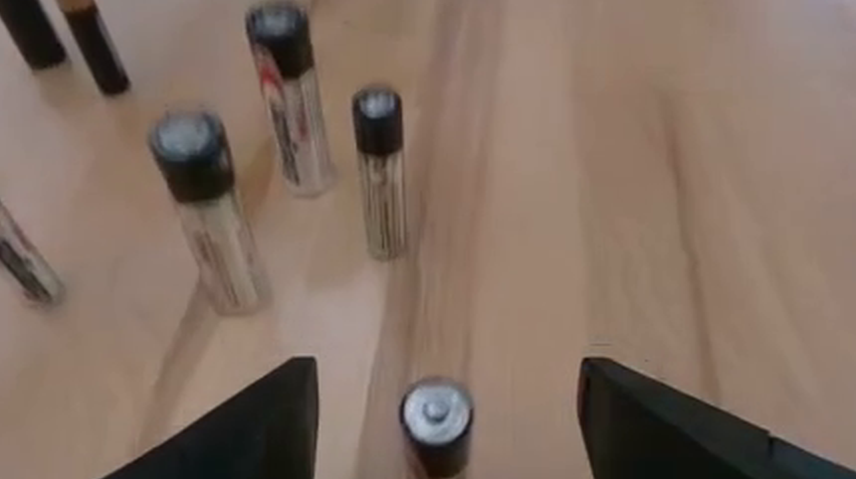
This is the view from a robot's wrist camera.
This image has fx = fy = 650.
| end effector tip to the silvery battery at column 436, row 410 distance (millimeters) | 23 |
